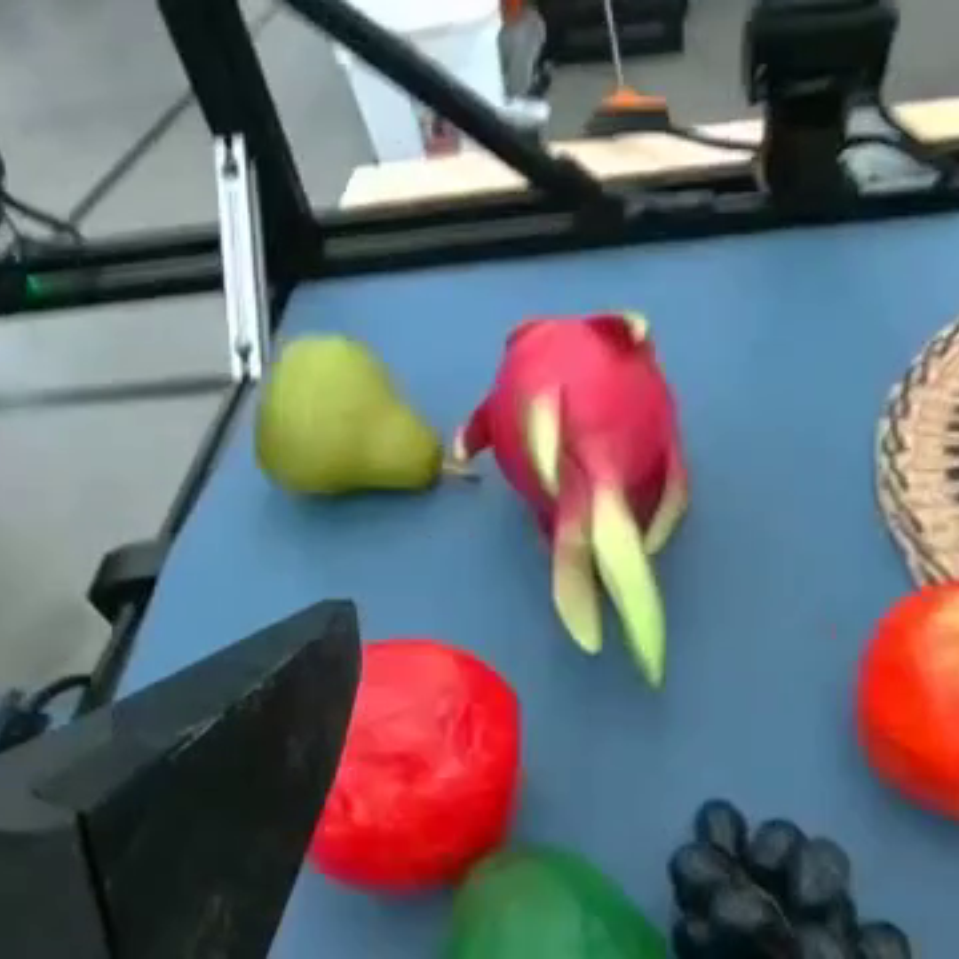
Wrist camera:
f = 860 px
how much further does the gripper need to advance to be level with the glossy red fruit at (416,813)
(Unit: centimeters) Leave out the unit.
11.0
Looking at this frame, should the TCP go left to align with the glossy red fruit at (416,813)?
yep
